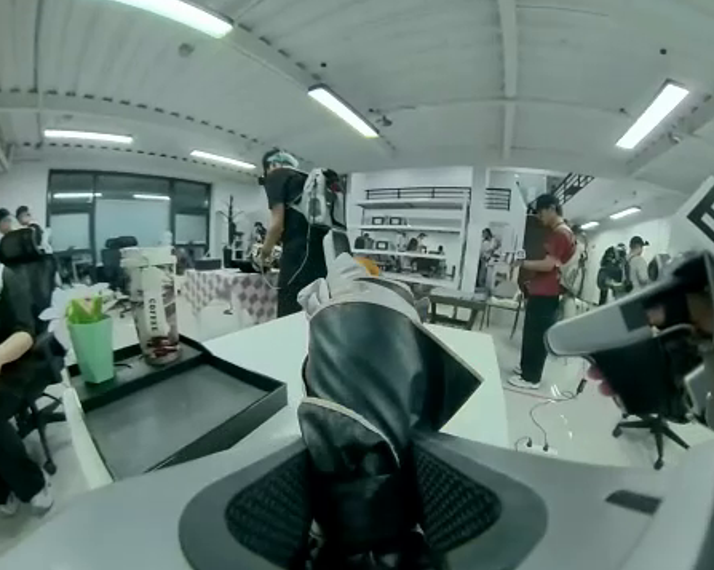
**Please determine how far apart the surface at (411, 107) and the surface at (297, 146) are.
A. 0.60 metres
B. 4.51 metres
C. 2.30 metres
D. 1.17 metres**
C.

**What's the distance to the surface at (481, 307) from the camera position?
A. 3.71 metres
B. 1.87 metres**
B.

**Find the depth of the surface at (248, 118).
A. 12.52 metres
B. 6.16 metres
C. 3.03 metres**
C.

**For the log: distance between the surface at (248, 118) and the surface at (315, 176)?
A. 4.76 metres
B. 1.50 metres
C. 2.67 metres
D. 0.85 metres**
C.

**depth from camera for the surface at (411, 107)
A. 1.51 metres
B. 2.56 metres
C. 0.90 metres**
B.

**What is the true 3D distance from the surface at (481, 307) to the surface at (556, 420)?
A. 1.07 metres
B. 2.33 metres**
A.

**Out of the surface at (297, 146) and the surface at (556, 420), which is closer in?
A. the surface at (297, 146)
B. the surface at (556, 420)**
B.

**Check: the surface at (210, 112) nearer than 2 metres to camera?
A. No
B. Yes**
A.

